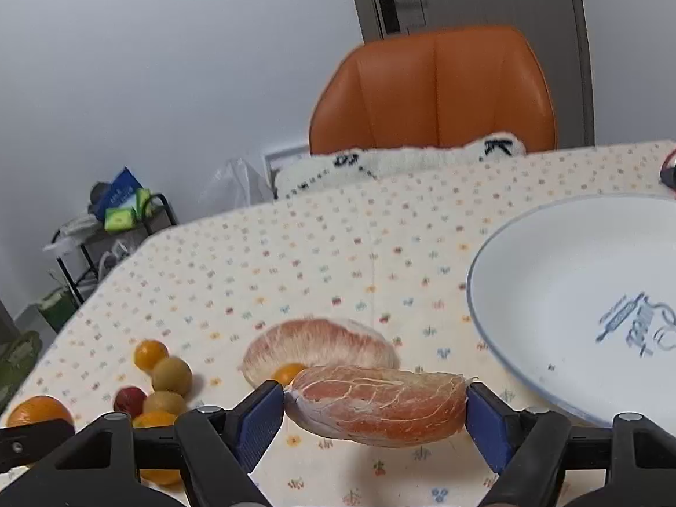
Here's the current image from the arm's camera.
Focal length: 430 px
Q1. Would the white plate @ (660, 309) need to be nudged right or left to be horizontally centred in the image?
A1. left

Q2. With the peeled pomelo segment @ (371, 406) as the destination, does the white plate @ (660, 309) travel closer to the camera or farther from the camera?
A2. closer

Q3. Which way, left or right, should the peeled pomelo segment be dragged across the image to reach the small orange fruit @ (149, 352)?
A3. left

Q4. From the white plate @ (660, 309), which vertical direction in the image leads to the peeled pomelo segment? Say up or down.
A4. down

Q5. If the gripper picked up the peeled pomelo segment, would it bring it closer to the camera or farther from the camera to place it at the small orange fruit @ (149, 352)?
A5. farther

